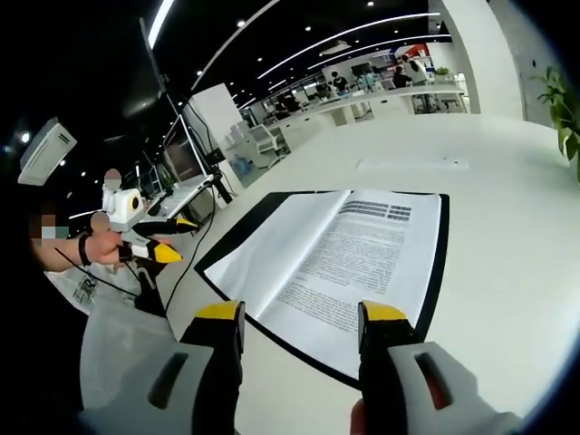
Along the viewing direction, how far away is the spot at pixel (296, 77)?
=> about 455.8 centimetres
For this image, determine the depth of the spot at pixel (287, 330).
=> about 20.1 centimetres
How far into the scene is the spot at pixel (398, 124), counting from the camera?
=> about 66.9 centimetres
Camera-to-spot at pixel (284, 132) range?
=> about 285.4 centimetres
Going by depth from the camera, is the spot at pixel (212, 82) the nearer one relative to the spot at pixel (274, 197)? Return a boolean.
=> false
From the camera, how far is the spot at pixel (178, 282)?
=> about 40.6 centimetres
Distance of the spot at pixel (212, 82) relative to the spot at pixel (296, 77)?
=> about 250.3 centimetres
